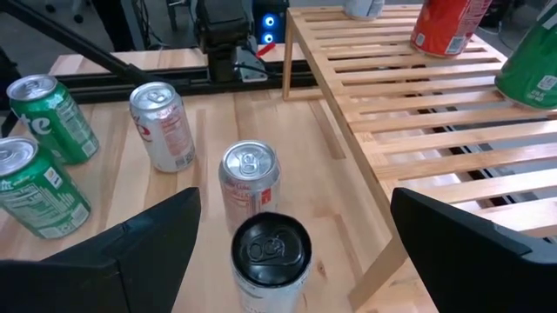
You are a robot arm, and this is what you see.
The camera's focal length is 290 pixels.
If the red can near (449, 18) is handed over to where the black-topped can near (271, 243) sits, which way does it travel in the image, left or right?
left
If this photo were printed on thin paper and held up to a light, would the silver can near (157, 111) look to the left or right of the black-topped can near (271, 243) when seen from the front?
left
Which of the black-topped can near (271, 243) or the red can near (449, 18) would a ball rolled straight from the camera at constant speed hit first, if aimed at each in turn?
the black-topped can
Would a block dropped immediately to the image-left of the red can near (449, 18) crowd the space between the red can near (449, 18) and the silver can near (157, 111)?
yes
